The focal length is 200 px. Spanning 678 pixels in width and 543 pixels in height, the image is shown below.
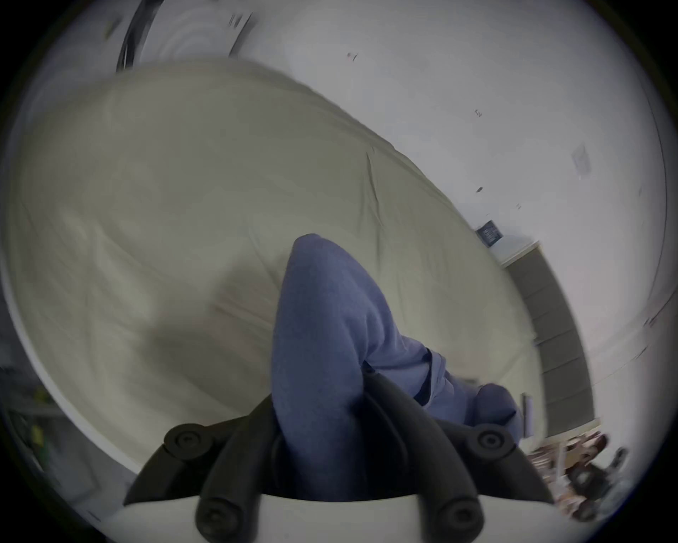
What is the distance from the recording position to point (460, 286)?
0.389 metres

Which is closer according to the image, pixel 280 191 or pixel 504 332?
pixel 280 191

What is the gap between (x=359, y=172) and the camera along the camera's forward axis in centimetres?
36.4

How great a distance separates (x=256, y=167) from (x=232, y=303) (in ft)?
0.566

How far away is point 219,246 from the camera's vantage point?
0.150 m

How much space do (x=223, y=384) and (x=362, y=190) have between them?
13.01 inches

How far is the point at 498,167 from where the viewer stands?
781 millimetres

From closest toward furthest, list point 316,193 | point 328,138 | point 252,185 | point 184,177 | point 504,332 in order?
point 184,177 → point 252,185 → point 316,193 → point 328,138 → point 504,332

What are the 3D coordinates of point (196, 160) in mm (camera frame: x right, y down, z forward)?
(-161, -126, 169)

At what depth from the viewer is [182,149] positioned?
162 mm

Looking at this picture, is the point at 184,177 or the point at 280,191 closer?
the point at 184,177

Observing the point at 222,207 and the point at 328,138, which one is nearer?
the point at 222,207

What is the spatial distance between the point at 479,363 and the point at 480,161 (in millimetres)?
1032

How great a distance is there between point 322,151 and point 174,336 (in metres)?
0.353

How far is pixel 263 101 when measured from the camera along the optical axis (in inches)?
12.45

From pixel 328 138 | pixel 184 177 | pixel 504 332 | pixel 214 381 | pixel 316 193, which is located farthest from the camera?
pixel 504 332

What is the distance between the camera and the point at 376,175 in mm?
405

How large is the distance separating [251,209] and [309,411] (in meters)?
0.183

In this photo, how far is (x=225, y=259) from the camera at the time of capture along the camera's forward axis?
148mm

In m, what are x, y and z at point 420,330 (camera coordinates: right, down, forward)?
(0.105, 0.077, 0.242)

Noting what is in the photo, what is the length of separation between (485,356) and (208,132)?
2.067ft

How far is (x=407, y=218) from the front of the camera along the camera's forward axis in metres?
0.379

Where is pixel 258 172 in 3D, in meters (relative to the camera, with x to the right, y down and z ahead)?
(-0.097, -0.119, 0.213)
